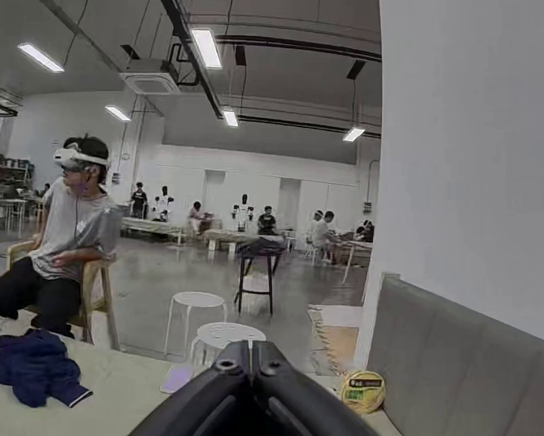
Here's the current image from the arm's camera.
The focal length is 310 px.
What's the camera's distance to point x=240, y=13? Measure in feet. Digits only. 18.9
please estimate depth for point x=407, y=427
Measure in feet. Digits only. 2.0
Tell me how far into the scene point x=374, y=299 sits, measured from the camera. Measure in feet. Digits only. 4.3
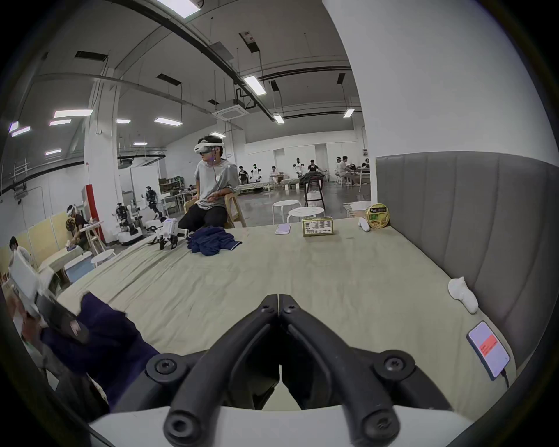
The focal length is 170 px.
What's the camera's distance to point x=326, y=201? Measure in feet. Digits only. 13.4
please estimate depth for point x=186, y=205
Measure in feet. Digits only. 5.2
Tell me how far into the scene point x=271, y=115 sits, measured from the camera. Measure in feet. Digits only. 22.6
